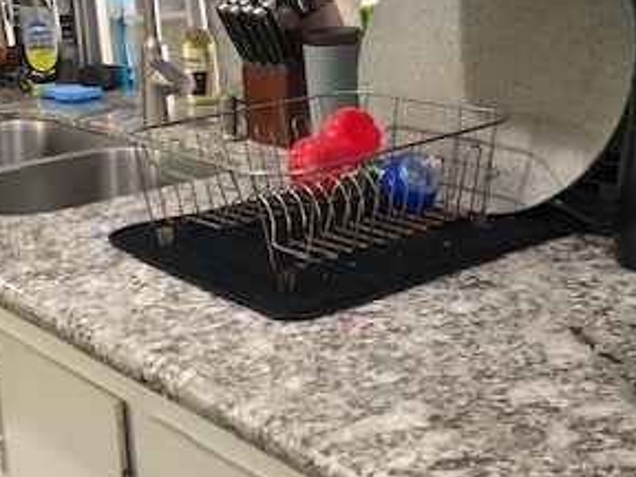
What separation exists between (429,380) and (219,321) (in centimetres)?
27

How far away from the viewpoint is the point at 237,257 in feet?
4.68

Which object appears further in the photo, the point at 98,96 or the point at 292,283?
the point at 98,96

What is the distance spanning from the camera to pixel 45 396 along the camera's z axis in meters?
1.44

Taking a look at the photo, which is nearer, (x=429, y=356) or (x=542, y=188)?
(x=429, y=356)

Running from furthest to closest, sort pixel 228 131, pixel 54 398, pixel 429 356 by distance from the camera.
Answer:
1. pixel 228 131
2. pixel 54 398
3. pixel 429 356

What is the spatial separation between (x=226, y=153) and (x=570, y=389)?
1.03 metres

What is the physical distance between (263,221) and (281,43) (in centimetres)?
62

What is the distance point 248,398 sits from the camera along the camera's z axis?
107 centimetres

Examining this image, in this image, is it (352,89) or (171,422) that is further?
(352,89)

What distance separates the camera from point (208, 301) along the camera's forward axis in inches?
51.7

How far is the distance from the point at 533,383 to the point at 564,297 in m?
0.24

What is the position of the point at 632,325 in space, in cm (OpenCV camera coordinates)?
(32, 9, 120)

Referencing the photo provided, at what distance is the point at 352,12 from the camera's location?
2.31 metres

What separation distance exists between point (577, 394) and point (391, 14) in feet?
2.79

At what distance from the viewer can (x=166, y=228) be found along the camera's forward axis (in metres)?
1.52

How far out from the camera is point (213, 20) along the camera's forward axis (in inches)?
102

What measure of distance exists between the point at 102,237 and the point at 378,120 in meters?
0.46

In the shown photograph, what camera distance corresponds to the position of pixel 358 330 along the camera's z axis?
1.22 m

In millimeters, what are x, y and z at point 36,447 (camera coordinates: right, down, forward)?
(-351, 259, 1494)

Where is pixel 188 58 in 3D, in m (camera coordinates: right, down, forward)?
(-0.25, -0.35, 2.30)

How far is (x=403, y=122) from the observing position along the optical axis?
1729 millimetres

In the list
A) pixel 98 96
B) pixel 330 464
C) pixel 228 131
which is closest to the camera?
pixel 330 464
